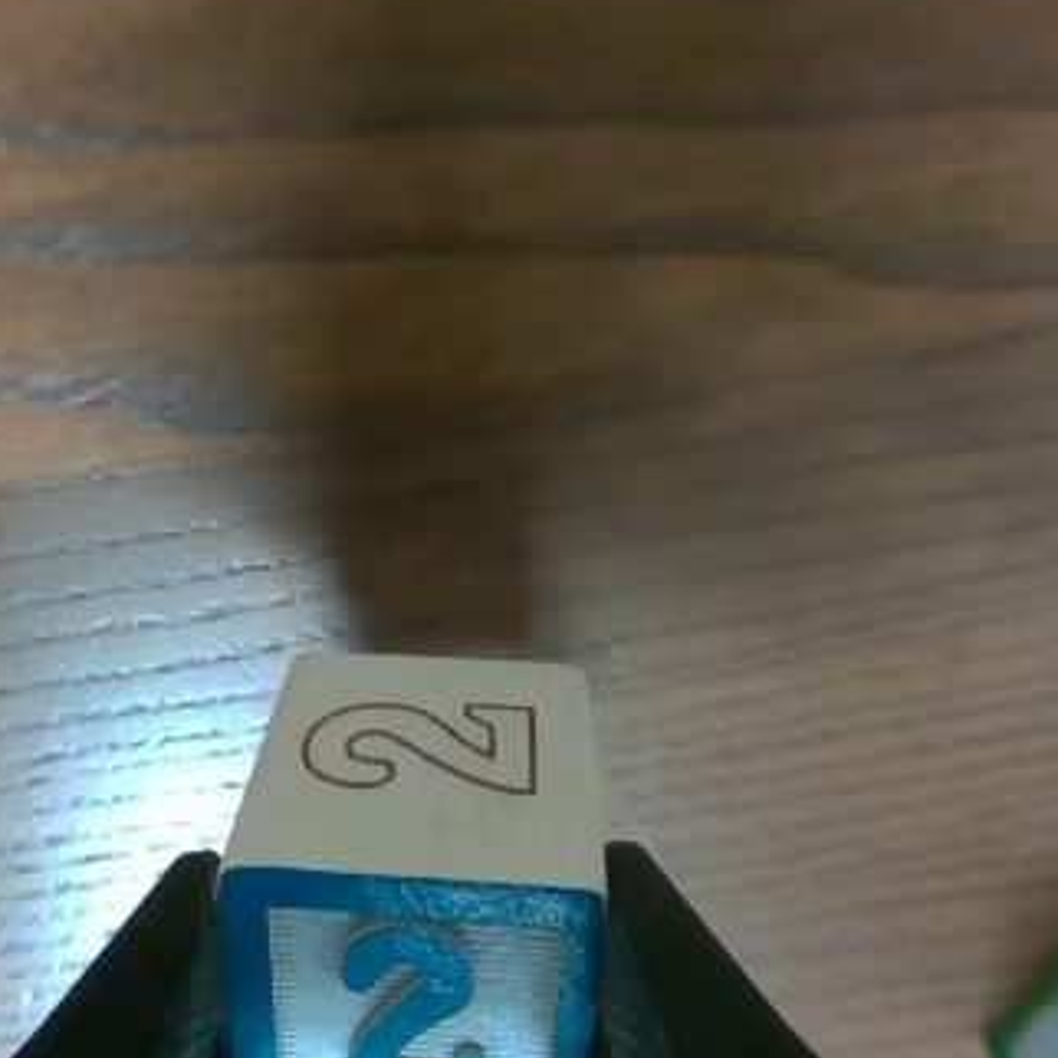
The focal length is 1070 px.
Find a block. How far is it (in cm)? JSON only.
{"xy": [412, 885], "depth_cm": 7.9}
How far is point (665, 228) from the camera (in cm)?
12.6
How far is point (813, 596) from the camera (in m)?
0.14
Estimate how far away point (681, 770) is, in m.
0.14
